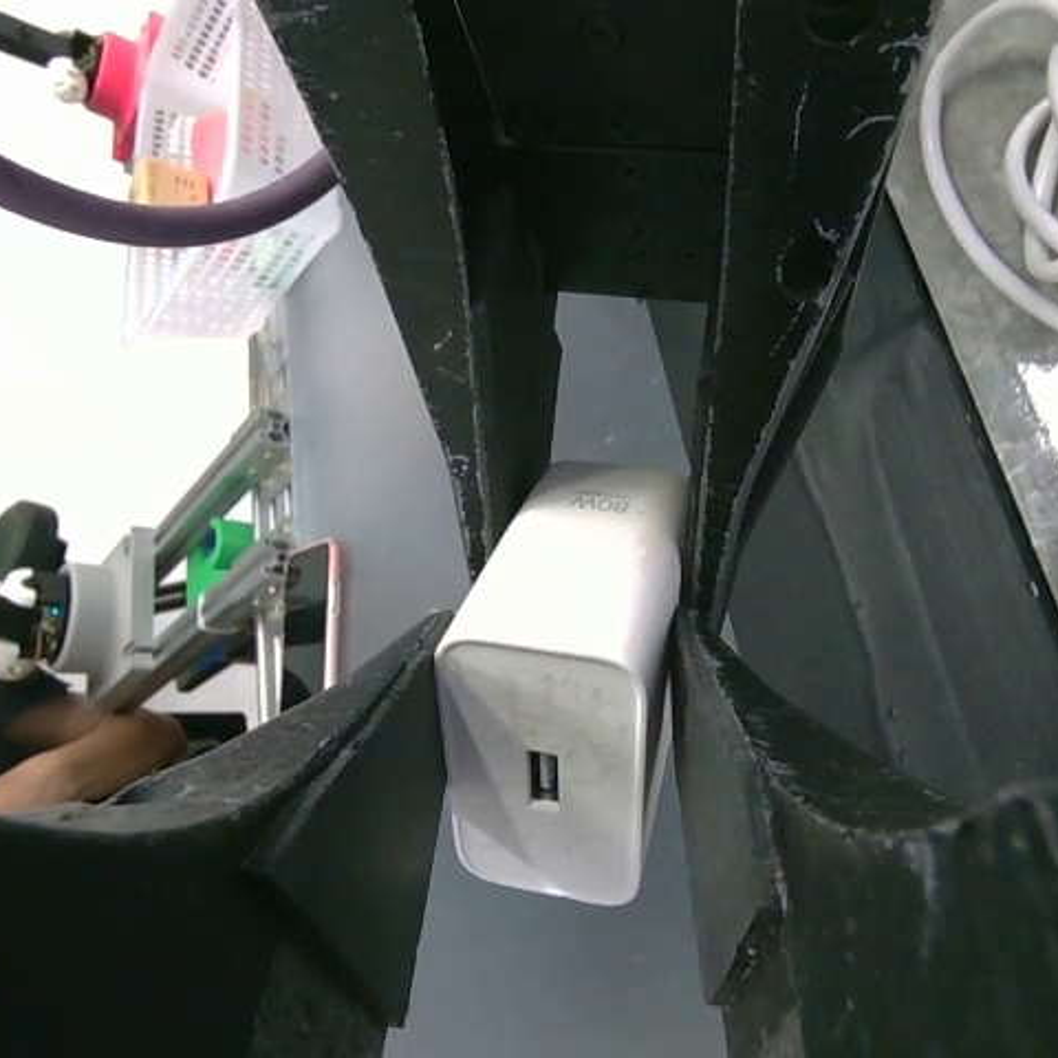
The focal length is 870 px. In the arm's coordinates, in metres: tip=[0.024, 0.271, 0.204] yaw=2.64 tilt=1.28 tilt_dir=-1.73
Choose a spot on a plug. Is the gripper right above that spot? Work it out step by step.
Plug: pixel (565, 682)
Spot straight below the gripper: (1030, 684)
Gap right in the image ≈ 0.021 m (as if seen from straight overhead; perspective puts the point's pixel left of the landing spot)
Gap up in the image ≈ -0.010 m
Image right, in the arm's axes = (cos(yaw), sin(yaw)) = (cos(2.64), sin(2.64)) = (-0.877, 0.481)
Image up, in the arm's axes = (-sin(yaw), cos(yaw)) = (-0.481, -0.877)
Move = gap right × image right + gap up × image up = 0.021 × (-0.877, 0.481) + (-0.010) × (-0.481, -0.877) = (-0.014, 0.019) m
New position = tip + move = (0.024, 0.271) + (-0.014, 0.019) = (0.010, 0.290) m
Length of the move = √((-0.014)² + 0.019²) = 0.024 m
Lined up (within 0.02 m)? 0.024 ≥ 0.02, so no
